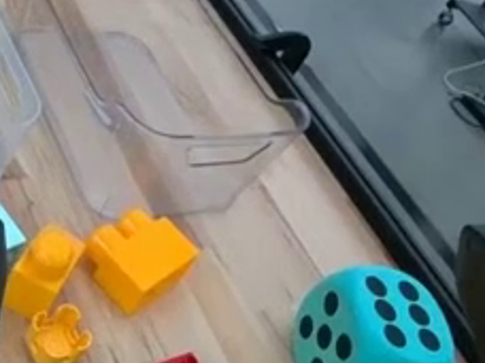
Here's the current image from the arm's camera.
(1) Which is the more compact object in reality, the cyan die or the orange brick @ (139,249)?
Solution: The orange brick
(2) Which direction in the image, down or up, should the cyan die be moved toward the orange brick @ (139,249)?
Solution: Up
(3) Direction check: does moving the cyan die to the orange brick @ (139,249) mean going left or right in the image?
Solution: Left
